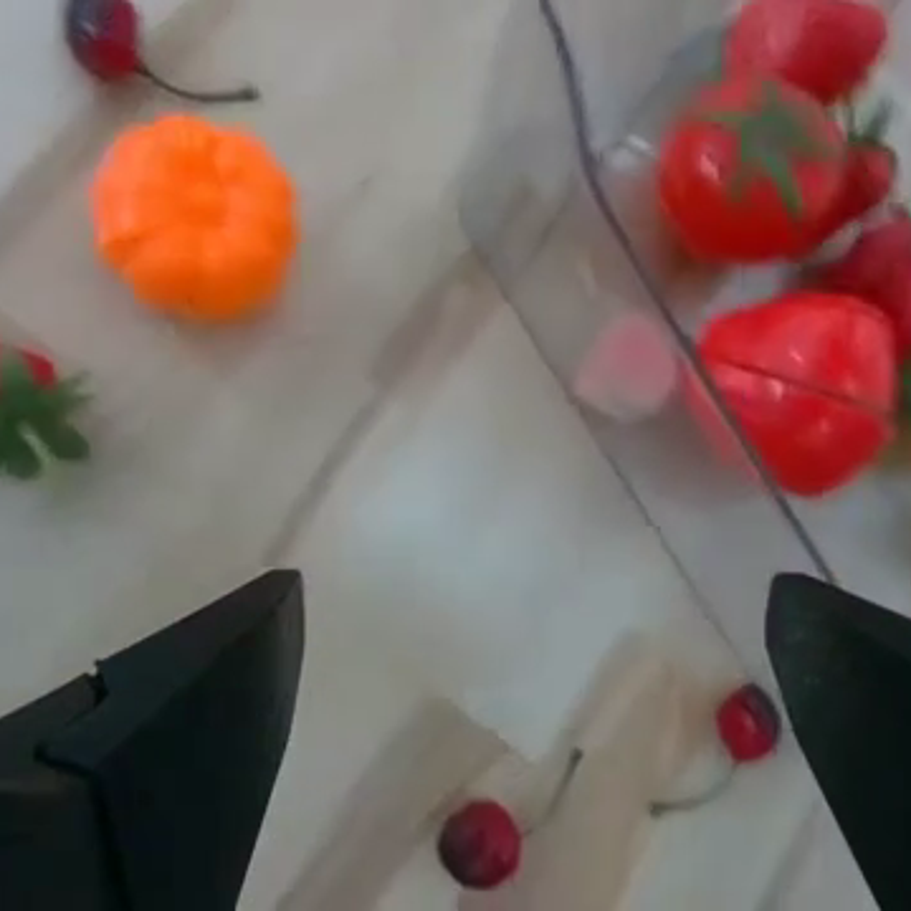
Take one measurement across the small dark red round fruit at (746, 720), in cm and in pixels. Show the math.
Physical span ≈ 2.1 cm
Endpoints: (737, 690), (759, 757)
Span in pixels = √((759 - 737)² + (757 - 690)²) = 71 px
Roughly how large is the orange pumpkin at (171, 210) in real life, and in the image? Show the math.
Physical span ≈ 5.0 cm
Endpoints: (92, 184), (292, 251)
Span in pixels = √((292 - 92)² + (251 - 184)²) = 211 px
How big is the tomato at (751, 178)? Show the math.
Physical span ≈ 5.5 cm
Endpoints: (751, 77), (751, 261)
Span in pixels = 261 - 77 = 184 px
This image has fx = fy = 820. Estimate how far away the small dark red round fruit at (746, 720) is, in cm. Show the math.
Distance from the camera = focal length · physical span / span in pixels = 820 · 2.1 / 71 = 24.3 cm
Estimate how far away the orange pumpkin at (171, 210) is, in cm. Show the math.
Distance from the camera = focal length · physical span / span in pixels = 820 · 5.0 / 211 = 19.4 cm
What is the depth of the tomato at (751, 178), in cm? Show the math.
Distance from the camera = focal length · physical span / span in pixels = 820 · 5.5 / 184 = 24.5 cm
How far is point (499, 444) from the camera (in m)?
0.253
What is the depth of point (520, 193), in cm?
26.4
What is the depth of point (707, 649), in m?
0.262
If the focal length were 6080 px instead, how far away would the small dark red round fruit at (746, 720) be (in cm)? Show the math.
Distance from the camera = focal length · physical span / span in pixels = 6080 · 2.1 / 71 = 179.8 cm
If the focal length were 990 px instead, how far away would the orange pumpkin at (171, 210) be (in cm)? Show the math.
Distance from the camera = focal length · physical span / span in pixels = 990 · 5.0 / 211 = 23.5 cm
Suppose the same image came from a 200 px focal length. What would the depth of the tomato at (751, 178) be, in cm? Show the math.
Distance from the camera = focal length · physical span / span in pixels = 200 · 5.5 / 184 = 6.0 cm
